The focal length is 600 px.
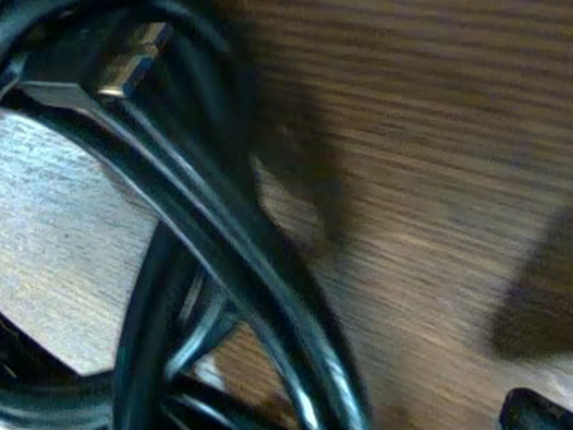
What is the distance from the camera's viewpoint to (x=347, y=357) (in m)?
0.097

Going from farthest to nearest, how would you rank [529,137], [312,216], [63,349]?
[63,349], [312,216], [529,137]

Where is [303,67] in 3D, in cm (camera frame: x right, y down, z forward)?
(0.3, -2.5, 10.3)

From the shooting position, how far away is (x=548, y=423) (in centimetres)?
8.7

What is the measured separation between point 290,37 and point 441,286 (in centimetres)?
5.1

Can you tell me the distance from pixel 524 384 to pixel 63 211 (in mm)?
115

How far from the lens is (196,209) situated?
0.091 metres

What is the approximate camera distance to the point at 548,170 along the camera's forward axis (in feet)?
0.302

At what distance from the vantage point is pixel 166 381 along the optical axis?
4.06 inches

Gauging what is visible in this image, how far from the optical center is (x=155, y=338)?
0.101 meters

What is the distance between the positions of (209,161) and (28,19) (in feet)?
0.130

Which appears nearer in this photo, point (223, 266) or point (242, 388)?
point (223, 266)

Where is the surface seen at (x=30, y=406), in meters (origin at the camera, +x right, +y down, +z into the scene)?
(-0.051, 0.038, 0.115)

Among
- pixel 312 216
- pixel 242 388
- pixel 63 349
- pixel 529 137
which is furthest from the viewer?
pixel 63 349

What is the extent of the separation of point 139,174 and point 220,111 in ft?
0.059

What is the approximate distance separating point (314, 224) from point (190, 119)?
0.035 meters

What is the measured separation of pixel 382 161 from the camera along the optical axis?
0.340ft

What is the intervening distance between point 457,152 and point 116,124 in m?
0.053

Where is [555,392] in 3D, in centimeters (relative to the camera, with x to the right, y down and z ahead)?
(4.6, 3.0, 10.8)

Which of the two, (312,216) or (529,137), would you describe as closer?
(529,137)

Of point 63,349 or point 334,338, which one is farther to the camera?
point 63,349

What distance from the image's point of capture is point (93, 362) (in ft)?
0.600

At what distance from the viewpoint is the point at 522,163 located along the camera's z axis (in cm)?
9.3
